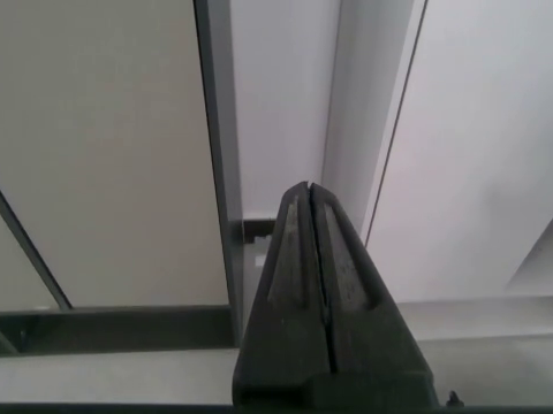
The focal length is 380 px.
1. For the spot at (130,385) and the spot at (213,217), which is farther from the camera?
the spot at (130,385)
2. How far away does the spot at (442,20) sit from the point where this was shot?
25.8 cm
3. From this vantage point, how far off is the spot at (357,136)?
39.4 cm
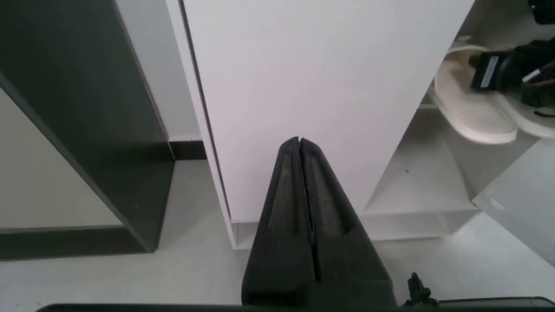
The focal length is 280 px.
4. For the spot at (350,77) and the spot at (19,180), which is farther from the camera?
the spot at (19,180)
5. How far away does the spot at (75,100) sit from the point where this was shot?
29.4 cm
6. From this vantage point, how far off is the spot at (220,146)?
28.9 cm
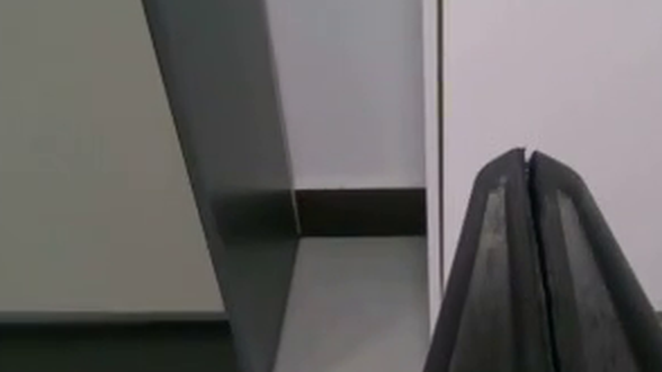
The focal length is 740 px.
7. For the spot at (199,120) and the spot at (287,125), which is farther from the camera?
the spot at (287,125)
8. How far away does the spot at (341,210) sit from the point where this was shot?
76.1 cm
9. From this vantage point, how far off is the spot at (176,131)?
44.9 cm
